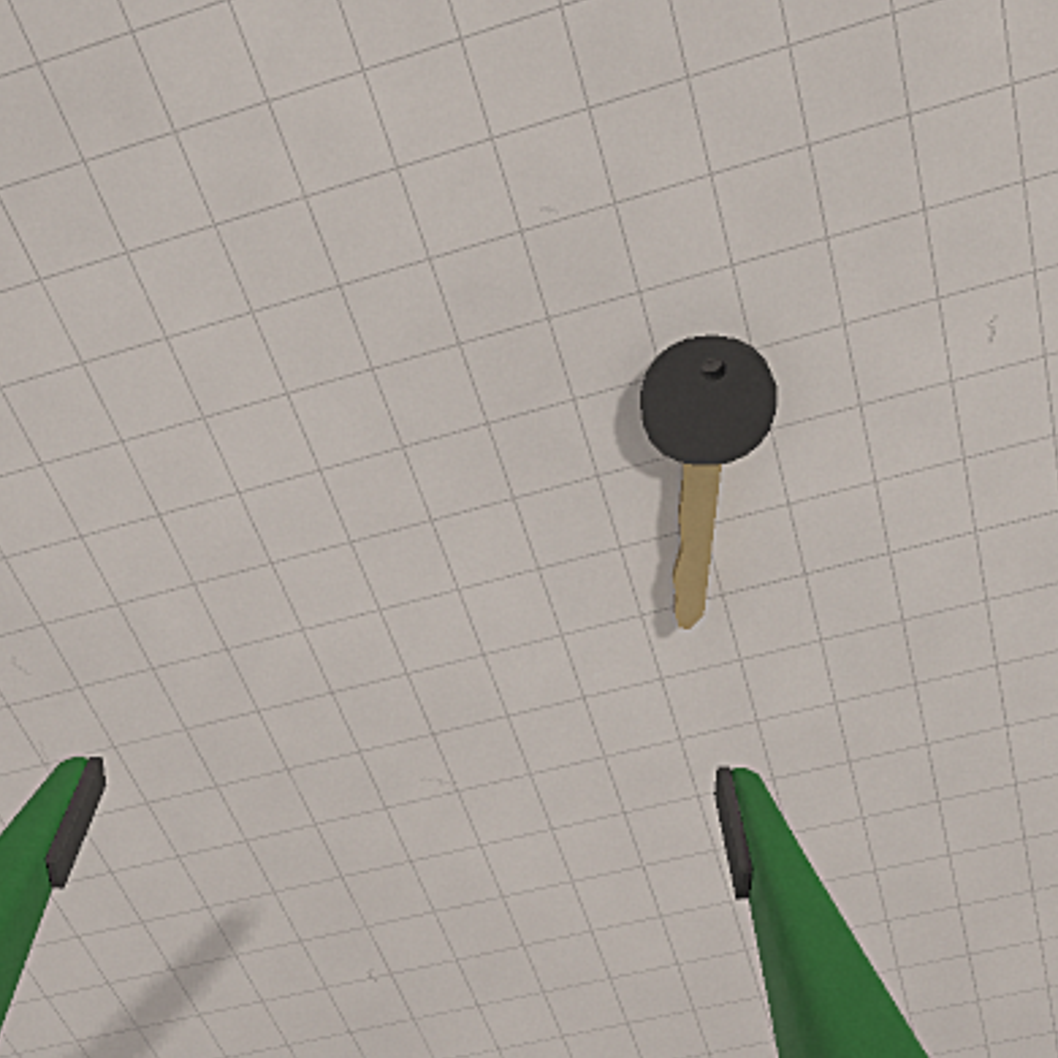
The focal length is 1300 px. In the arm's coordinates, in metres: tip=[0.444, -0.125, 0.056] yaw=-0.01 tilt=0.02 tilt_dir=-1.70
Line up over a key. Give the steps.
Key: at (703, 440)
Where the gripper would land: (437, 504)
Error right in the picture: about 0.043 m
Error up in the picture: about 0.014 m
Picture right, in the arm's axes = (cos(yaw), sin(yaw)) = (cos(-0.01), sin(-0.01)) = (1.000, -0.010)
Picture up, in the arm's axes = (-sin(yaw), cos(yaw)) = (0.010, 1.000)
Move = error right * picture right + error up * picture up = 0.043 * (1.000, -0.010) + 0.014 * (0.010, 1.000) = (0.043, 0.014) m
New position = tip + move = (0.444, -0.125) + (0.043, 0.014) = (0.487, -0.111) m
Length of the move = sqrt(0.043^2 + 0.014^2) = 0.045 m
Lined up to begin with (within 0.02 m)? 0.045 >= 0.02, so no
